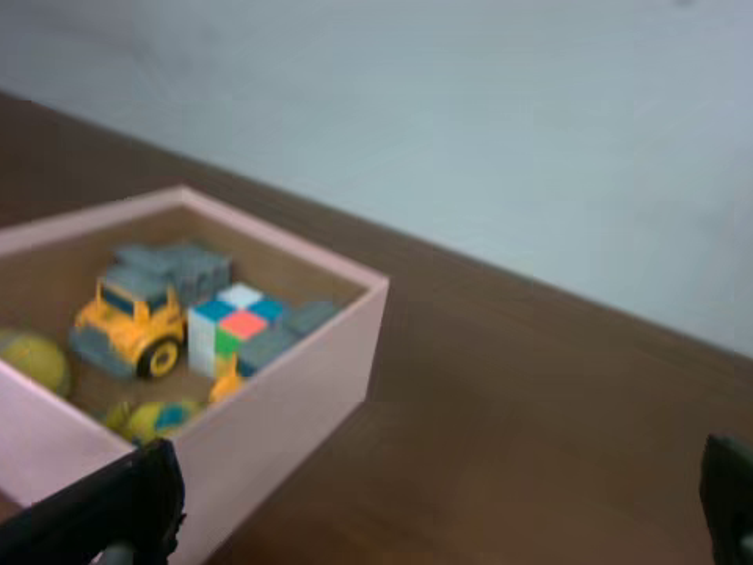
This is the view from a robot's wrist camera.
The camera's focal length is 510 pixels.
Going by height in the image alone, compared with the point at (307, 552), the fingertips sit higher.
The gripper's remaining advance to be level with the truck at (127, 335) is 8.2 inches.
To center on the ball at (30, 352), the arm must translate left.
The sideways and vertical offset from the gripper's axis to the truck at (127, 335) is 7.7 inches to the left and 3.8 inches down.
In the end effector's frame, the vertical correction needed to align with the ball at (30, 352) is 3.2 inches down.
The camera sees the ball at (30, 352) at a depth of 11.0 inches.
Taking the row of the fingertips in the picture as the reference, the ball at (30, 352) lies above it.
